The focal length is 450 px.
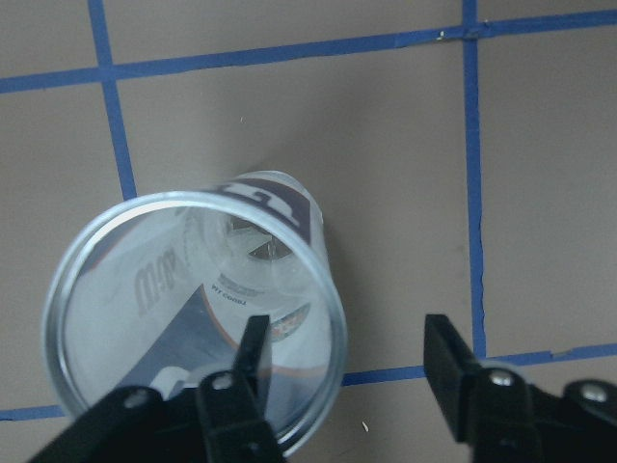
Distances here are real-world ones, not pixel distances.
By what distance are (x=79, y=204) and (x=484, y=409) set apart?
30.1cm

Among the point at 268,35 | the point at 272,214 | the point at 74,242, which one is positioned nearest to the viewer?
the point at 272,214

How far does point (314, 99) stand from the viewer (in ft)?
0.993

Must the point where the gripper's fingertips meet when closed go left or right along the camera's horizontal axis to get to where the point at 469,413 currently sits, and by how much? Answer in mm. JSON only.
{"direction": "right", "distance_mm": 24}

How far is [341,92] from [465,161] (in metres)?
0.097

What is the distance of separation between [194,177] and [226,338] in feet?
0.465

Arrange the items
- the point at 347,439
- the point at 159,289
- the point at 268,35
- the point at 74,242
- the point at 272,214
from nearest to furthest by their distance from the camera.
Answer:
the point at 272,214 < the point at 159,289 < the point at 268,35 < the point at 74,242 < the point at 347,439

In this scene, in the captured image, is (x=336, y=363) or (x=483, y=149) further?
(x=483, y=149)

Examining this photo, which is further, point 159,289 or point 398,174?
point 398,174

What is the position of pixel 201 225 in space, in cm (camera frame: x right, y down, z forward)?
(-6.7, -0.3, 26.3)

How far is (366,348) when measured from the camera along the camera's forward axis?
334 mm

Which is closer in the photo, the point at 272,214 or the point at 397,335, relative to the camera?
the point at 272,214

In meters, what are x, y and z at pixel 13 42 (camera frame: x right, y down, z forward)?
(-0.198, -0.123, 0.293)

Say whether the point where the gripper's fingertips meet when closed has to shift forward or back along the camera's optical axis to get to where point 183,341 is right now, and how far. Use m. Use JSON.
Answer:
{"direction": "forward", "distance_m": 0.027}

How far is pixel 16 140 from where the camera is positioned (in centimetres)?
30.4

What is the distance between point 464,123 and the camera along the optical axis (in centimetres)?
30.7

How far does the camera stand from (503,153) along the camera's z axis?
1.020ft

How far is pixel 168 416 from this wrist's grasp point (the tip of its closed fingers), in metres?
0.071

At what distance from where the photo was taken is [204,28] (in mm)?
294

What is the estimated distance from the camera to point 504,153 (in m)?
0.311

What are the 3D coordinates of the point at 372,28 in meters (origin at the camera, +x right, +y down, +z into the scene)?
(0.037, -0.132, 0.295)

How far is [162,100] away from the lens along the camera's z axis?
0.989 ft

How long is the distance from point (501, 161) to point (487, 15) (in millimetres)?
96

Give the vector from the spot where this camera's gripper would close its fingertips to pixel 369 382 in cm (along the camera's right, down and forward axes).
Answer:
(2.9, 7.6, 18.0)

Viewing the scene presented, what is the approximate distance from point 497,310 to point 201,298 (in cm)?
21.9

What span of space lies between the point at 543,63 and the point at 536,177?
0.251 feet

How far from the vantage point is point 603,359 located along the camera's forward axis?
1.112 ft
